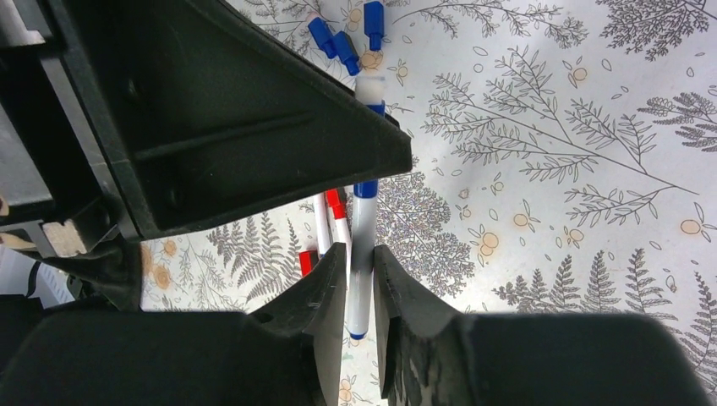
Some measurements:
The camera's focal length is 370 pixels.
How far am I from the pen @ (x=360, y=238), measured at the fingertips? 1.2 cm
